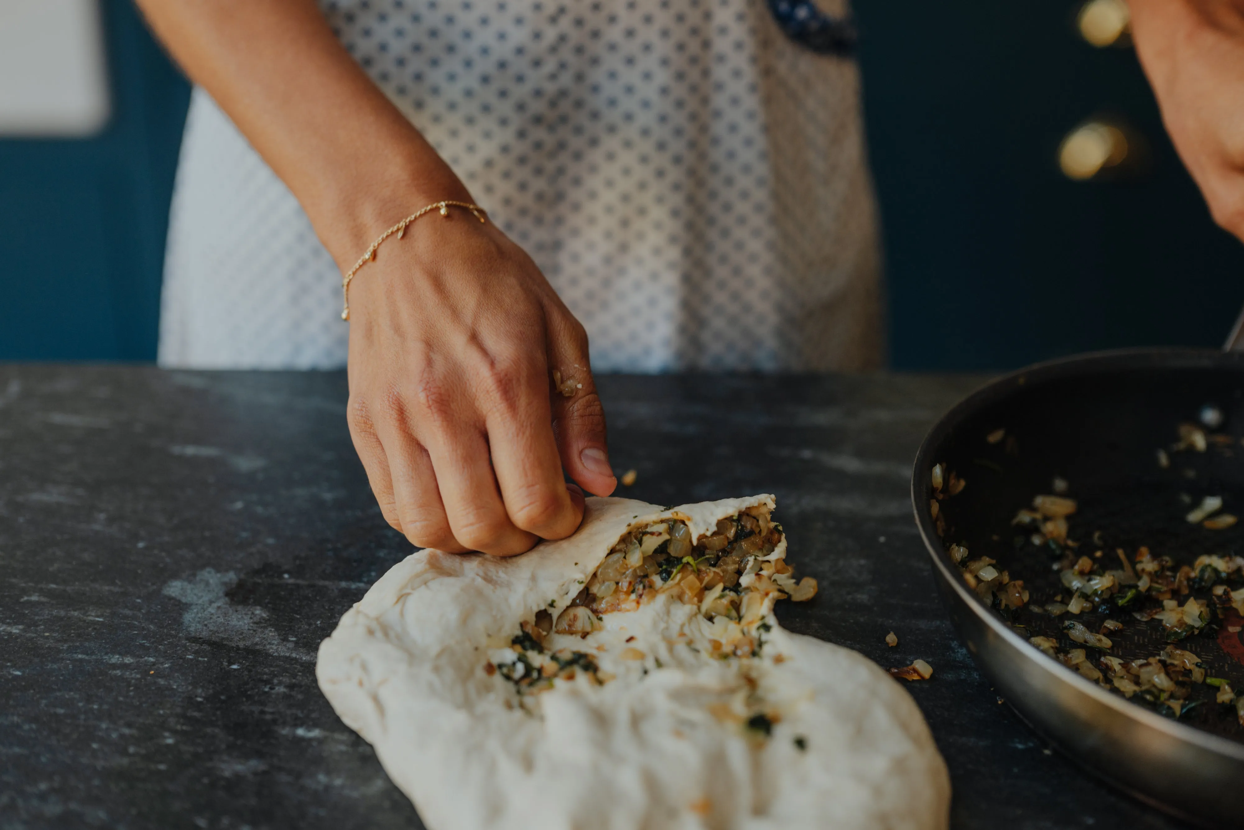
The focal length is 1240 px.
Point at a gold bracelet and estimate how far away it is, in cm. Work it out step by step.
Position in the image: (400, 234)
Edges: (341, 285), (468, 202)
Size in the image = √((468 - 341)² + (285 - 202)²) = 152 px
Actual size ≈ 5.8 cm
Depth = focal length × actual size / size in the image = 1240 × 5.8 / 152 = 47.3 cm
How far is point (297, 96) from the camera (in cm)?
50.9
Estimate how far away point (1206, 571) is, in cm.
49.9
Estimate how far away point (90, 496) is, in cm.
57.0
